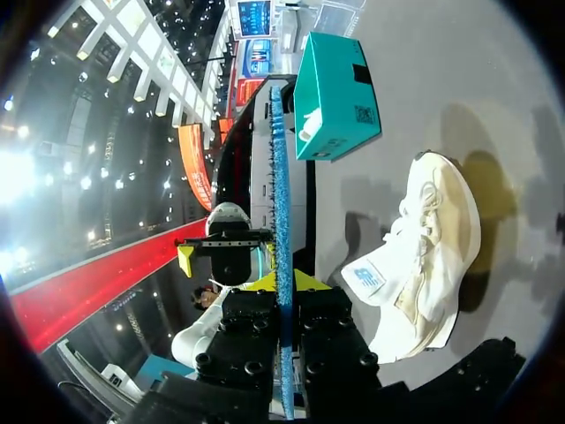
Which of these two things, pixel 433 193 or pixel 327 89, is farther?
pixel 327 89

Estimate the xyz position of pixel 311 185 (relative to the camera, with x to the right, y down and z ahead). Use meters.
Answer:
(0.355, -0.252, 2.698)

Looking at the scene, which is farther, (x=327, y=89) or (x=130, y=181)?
(x=130, y=181)

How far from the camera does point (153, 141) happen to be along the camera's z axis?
15.844ft

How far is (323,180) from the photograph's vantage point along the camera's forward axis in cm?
83.3

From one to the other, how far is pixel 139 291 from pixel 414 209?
6.539m

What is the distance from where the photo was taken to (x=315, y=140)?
44.8 cm

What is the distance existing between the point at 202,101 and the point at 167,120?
72.46 inches

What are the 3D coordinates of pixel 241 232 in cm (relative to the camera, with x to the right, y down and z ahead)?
(-6.9, 4.5, 27.9)

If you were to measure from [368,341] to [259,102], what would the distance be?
3029 mm

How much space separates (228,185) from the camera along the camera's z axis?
2.642m

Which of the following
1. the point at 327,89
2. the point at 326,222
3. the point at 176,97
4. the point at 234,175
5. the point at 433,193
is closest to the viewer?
the point at 433,193

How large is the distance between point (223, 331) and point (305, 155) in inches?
23.27

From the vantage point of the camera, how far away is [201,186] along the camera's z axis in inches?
235.56

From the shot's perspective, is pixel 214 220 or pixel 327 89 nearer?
pixel 214 220

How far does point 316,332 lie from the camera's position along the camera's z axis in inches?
2.47

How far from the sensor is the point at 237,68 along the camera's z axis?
6160 millimetres

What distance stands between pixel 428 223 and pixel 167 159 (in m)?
7.183

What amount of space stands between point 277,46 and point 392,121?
25.384 feet

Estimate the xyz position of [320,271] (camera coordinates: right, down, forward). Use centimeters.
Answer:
(16.9, 34.6, 89.6)

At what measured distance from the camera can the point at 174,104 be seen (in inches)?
216.52

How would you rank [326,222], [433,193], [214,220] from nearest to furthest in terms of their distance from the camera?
[433,193], [214,220], [326,222]

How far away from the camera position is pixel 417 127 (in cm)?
23.8
